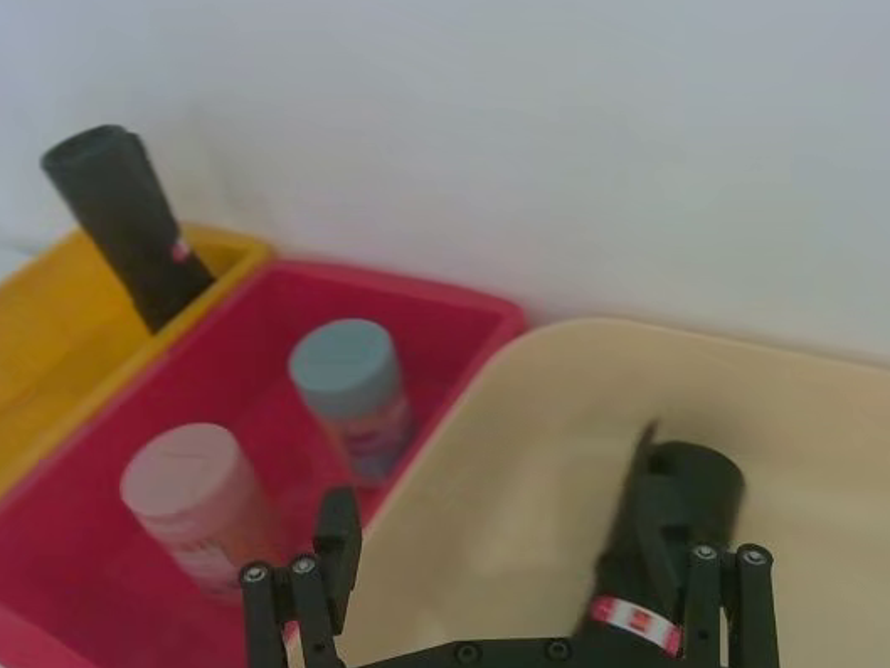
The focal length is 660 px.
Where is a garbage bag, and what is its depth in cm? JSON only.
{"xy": [125, 211], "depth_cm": 35.2}
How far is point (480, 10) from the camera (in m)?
0.261
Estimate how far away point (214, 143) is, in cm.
39.4
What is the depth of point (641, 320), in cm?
32.4
